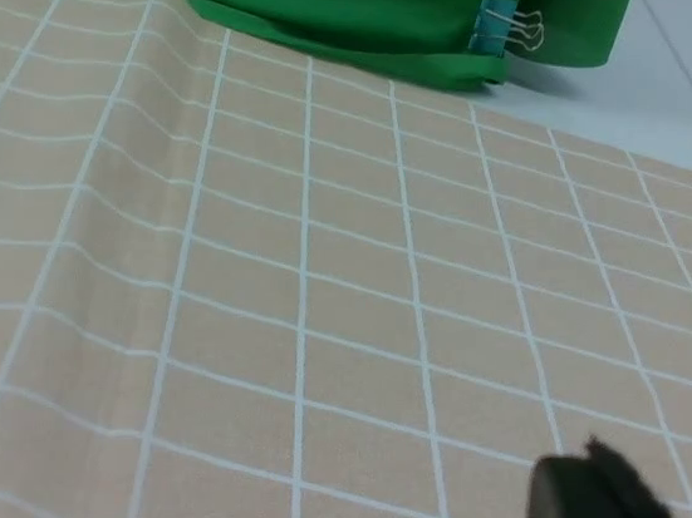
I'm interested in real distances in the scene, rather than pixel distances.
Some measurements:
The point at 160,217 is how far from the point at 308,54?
197 millimetres
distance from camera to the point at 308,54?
582 millimetres
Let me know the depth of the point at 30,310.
349 millimetres
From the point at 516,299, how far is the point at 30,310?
180 millimetres
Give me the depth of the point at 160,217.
414 millimetres
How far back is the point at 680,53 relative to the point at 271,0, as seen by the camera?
150 millimetres
